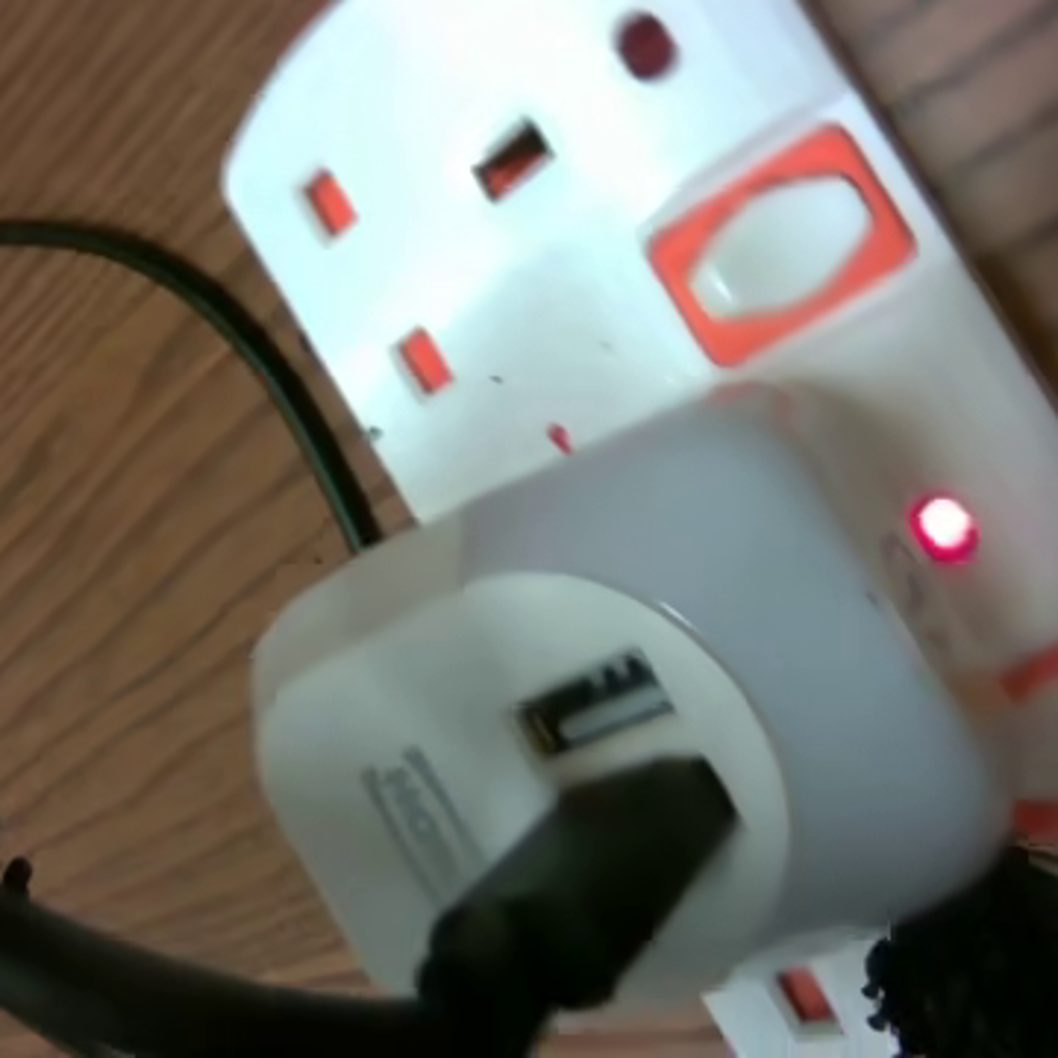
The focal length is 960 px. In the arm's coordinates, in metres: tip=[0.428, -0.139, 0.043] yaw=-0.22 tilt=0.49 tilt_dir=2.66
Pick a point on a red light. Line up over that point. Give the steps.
Red light: at (944, 524)
Spot straight below the gripper: (453, 874)
Offset right in the picture ≈ 0.038 m
Offset up in the picture ≈ 0.035 m
Picture right, in the arm's axes = (cos(yaw), sin(yaw)) = (cos(-0.22), sin(-0.22)) = (0.976, -0.218)
Picture up, in the arm's axes = (-sin(yaw), cos(yaw)) = (0.218, 0.976)
Move = offset right · picture right + offset up · picture up = 0.038 · (0.976, -0.218) + 0.035 · (0.218, 0.976) = (0.045, 0.026) m
New position = tip + move = (0.428, -0.139) + (0.045, 0.026) = (0.473, -0.113) m
Distance to move = √(0.045² + 0.026²) = 0.052 m
Lined up before moving (within 0.02 m)? 0.052 ≥ 0.02, so no
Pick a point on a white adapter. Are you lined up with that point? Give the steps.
White adapter: at (636, 615)
Spot straight below the gripper: (453, 874)
Offset right in the picture ≈ 0.019 m
Offset up in the picture ≈ 0.034 m
Picture right, in the arm's axes = (cos(yaw), sin(yaw)) = (cos(-0.22), sin(-0.22)) = (0.976, -0.218)
Picture up, in the arm's axes = (-sin(yaw), cos(yaw)) = (0.218, 0.976)
Move = offset right · picture right + offset up · picture up = 0.019 · (0.976, -0.218) + 0.034 · (0.218, 0.976) = (0.026, 0.029) m
New position = tip + move = (0.428, -0.139) + (0.026, 0.029) = (0.454, -0.110) m
Distance to move = √(0.026² + 0.029²) = 0.039 m
Lined up (within 0.02 m)? 0.039 ≥ 0.02, so no
